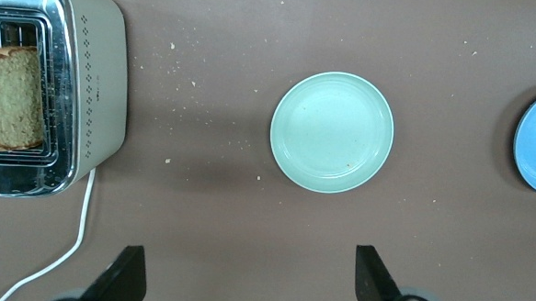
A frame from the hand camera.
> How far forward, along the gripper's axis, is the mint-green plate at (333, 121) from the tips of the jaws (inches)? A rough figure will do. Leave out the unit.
16
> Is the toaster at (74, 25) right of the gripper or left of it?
left
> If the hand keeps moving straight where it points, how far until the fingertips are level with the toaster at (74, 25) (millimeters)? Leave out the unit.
223
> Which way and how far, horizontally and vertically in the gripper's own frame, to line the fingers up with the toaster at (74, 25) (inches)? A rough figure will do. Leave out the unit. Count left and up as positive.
8, 6
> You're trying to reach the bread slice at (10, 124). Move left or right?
left
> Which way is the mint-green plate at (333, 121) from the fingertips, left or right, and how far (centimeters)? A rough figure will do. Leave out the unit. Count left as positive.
-11
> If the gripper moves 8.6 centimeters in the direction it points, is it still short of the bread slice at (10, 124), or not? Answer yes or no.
Yes
